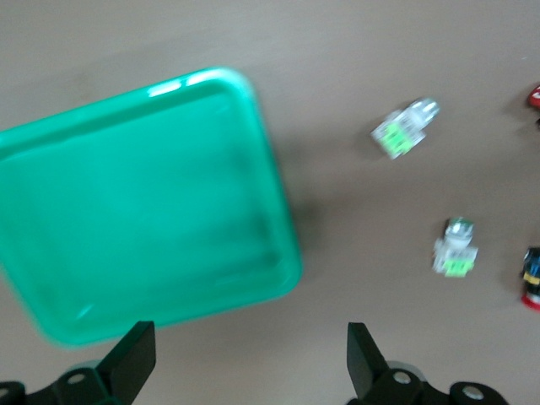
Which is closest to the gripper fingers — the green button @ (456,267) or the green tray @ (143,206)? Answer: the green tray
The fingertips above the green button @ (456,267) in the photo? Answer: no
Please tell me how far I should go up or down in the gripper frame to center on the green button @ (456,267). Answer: down: 3.7 cm
